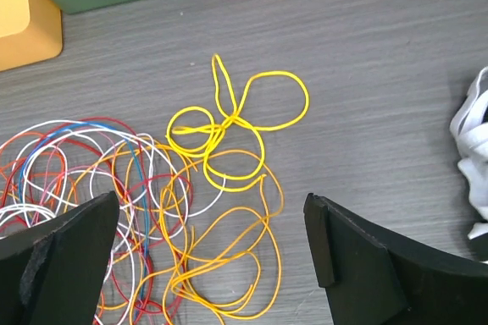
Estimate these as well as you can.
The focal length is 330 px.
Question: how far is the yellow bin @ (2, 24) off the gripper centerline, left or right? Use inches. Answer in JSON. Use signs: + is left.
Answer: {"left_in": 10.5}

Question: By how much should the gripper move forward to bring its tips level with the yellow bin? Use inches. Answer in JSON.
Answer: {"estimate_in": 12.3}

